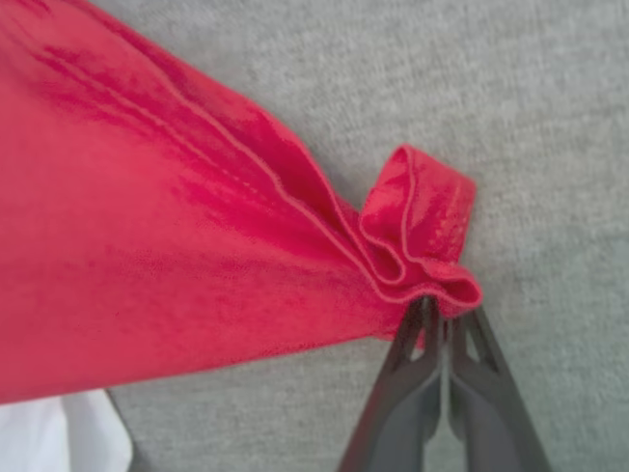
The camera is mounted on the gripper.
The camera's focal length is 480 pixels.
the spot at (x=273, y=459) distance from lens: 117 mm.
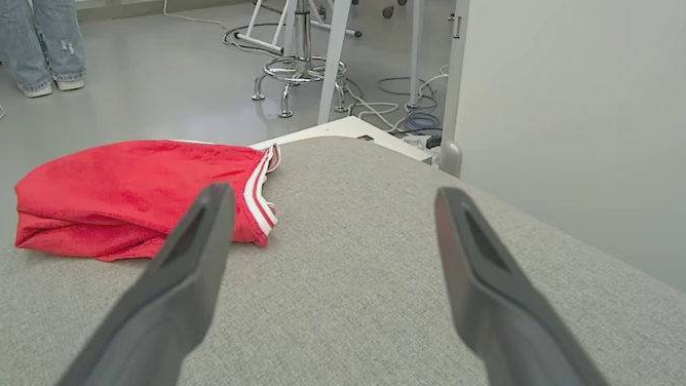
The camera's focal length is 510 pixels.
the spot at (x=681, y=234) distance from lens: 598 mm.
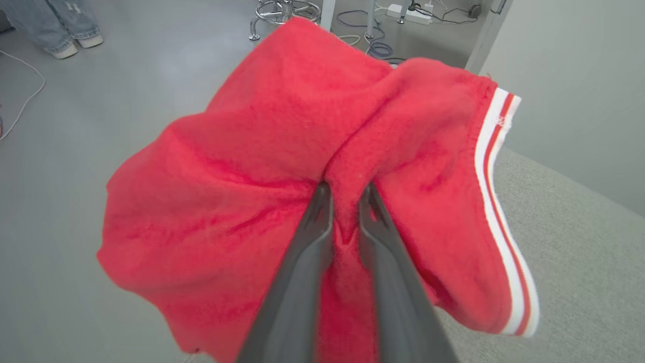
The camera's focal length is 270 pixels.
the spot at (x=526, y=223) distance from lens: 286 mm.
